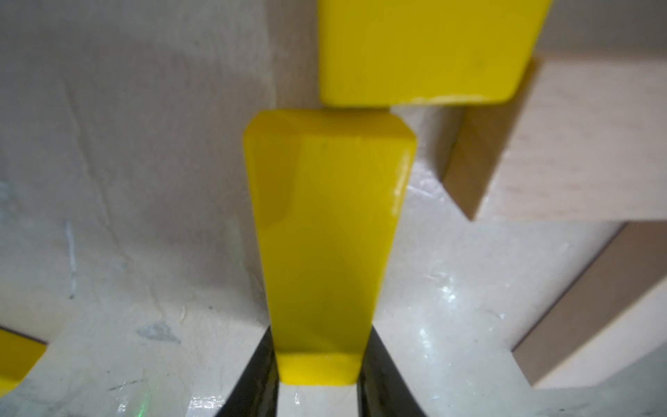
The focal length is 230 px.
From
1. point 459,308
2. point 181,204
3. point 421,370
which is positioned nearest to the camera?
point 181,204

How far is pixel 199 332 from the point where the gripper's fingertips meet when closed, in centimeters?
5.2

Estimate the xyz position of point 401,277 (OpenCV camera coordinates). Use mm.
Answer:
(25, 23, 77)

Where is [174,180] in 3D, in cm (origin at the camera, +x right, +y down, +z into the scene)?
(-3.7, -0.5, 5.7)

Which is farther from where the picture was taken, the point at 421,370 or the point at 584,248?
the point at 421,370

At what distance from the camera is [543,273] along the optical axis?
0.077 m

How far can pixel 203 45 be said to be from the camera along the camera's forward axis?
43 millimetres

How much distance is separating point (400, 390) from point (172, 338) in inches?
3.62

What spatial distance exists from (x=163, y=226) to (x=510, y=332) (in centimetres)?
13.7

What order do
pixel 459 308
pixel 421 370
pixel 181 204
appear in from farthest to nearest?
1. pixel 421 370
2. pixel 459 308
3. pixel 181 204

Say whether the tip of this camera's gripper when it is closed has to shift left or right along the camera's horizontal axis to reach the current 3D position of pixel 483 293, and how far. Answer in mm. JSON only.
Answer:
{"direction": "right", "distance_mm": 56}

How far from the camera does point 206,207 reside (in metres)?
0.061

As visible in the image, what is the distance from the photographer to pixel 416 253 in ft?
0.232

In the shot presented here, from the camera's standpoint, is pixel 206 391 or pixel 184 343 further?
pixel 206 391

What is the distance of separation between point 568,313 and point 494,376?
0.229ft

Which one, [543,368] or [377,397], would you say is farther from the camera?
[543,368]

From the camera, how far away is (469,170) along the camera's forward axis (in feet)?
0.158

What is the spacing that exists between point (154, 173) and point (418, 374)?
14.6 centimetres

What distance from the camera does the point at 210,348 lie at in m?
0.103

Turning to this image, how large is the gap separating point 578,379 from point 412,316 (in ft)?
0.248

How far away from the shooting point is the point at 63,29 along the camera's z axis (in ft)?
0.136

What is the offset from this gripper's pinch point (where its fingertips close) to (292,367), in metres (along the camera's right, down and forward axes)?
(-0.012, 0.002, -0.015)

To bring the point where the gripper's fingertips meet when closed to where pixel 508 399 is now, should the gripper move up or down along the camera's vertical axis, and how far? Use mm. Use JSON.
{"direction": "down", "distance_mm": 68}

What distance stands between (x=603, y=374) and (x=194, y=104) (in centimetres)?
16.8

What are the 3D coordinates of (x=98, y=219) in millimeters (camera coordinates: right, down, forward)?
(-62, 4, 64)

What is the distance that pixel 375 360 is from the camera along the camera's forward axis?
0.243ft

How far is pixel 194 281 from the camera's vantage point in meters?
0.078
